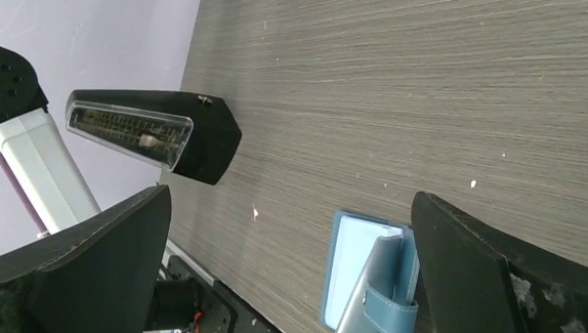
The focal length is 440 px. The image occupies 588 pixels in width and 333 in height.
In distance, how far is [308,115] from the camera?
475mm

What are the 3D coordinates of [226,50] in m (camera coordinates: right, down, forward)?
(-0.100, -0.172, 0.652)

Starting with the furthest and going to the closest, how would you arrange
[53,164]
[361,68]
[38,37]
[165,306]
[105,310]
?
[38,37], [165,306], [53,164], [361,68], [105,310]

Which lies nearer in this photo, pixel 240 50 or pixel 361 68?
pixel 361 68

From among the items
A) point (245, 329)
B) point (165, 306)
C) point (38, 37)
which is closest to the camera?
point (245, 329)

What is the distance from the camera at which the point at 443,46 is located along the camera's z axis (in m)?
0.351

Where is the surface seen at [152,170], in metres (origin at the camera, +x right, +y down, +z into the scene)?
(-0.270, 0.007, 0.845)

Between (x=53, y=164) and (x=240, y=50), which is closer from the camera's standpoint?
(x=53, y=164)

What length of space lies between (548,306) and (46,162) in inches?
18.86

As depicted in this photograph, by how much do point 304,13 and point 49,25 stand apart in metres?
0.442

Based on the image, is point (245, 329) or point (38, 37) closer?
point (245, 329)

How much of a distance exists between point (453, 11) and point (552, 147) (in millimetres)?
138

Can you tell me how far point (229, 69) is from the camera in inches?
25.01

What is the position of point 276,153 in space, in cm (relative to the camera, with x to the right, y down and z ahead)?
(-2.1, -1.6, 51.3)

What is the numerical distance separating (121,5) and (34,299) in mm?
774

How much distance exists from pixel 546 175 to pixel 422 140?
9.9 centimetres

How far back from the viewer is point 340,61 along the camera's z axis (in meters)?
0.448

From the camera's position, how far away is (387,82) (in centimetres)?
39.3

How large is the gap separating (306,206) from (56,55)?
1.702ft

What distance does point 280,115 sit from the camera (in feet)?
1.697

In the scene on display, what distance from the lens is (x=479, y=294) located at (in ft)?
0.315

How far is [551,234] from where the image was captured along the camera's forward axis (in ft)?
0.883

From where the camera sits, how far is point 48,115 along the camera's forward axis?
451 millimetres
